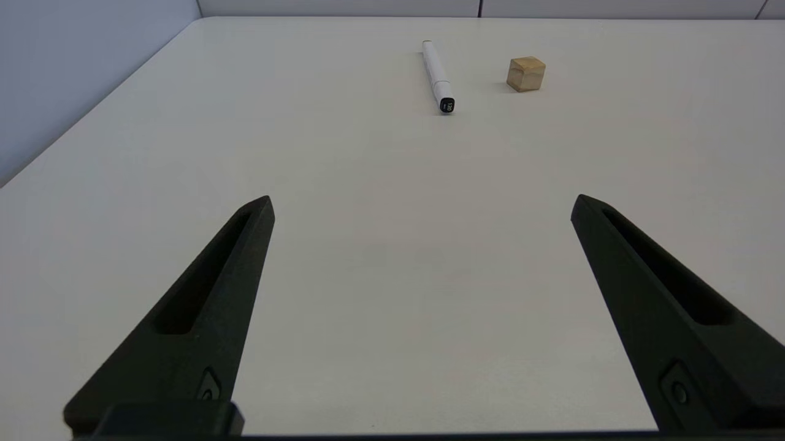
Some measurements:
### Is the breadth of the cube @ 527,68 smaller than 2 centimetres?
No.

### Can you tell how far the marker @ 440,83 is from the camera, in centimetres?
Around 37.3 centimetres.

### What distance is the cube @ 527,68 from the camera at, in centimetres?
Around 38.0 centimetres.

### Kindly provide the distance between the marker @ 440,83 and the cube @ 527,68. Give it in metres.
Around 0.088 metres.

